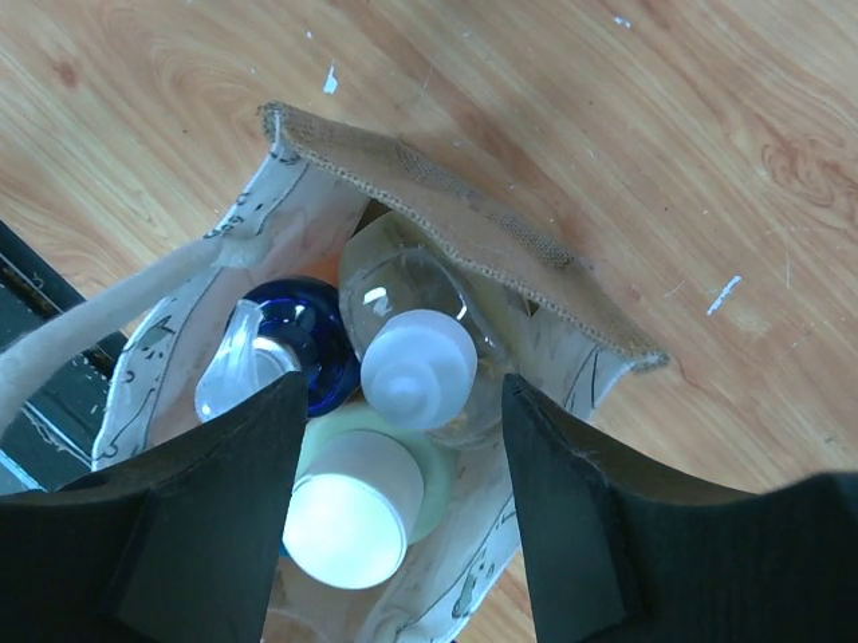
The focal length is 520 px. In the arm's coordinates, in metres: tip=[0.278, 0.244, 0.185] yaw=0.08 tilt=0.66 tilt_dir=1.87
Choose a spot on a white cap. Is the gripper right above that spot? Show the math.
White cap: pixel (418, 367)
Where the gripper would land: (402, 386)
Gap right in the picture: about 0.007 m
Gap up in the picture: about 0.010 m
Picture right, in the arm's axes = (cos(yaw), sin(yaw)) = (cos(0.08), sin(0.08)) = (0.997, 0.080)
Picture up, in the arm's axes = (-sin(yaw), cos(yaw)) = (-0.080, 0.997)
Move = gap right * picture right + gap up * picture up = 0.007 * (0.997, 0.080) + 0.010 * (-0.080, 0.997) = (0.006, 0.011) m
New position = tip + move = (0.278, 0.244) + (0.006, 0.011) = (0.284, 0.255) m
Length of the move = sqrt(0.006^2 + 0.011^2) = 0.013 m
Lined up (within 0.02 m)? 0.013 < 0.02, so yes
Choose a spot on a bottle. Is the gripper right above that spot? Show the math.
Bottle: pixel (433, 328)
Where the gripper would land: (402, 386)
Gap right in the picture: about 0.010 m
Gap up in the picture: about 0.019 m
Picture right, in the arm's axes = (cos(yaw), sin(yaw)) = (cos(0.08), sin(0.08)) = (0.997, 0.080)
Picture up, in the arm's axes = (-sin(yaw), cos(yaw)) = (-0.080, 0.997)
Move = gap right * picture right + gap up * picture up = 0.010 * (0.997, 0.080) + 0.019 * (-0.080, 0.997) = (0.008, 0.020) m
New position = tip + move = (0.278, 0.244) + (0.008, 0.020) = (0.286, 0.264) m
Length of the move = sqrt(0.008^2 + 0.020^2) = 0.022 m
Lined up (within 0.02 m)? 0.022 >= 0.02, so no
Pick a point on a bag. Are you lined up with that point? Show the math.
Bag: pixel (299, 208)
Where the gripper would land: (402, 386)
Gap right in the picture: about -0.046 m
Gap up in the picture: about 0.050 m
Picture right, in the arm's axes = (cos(yaw), sin(yaw)) = (cos(0.08), sin(0.08)) = (0.997, 0.080)
Picture up, in the arm's axes = (-sin(yaw), cos(yaw)) = (-0.080, 0.997)
Move = gap right * picture right + gap up * picture up = -0.046 * (0.997, 0.080) + 0.050 * (-0.080, 0.997) = (-0.050, 0.046) m
New position = tip + move = (0.278, 0.244) + (-0.050, 0.046) = (0.228, 0.290) m
Length of the move = sqrt((-0.050)^2 + 0.046^2) = 0.068 m
Lined up (within 0.02 m)? 0.068 >= 0.02, so no
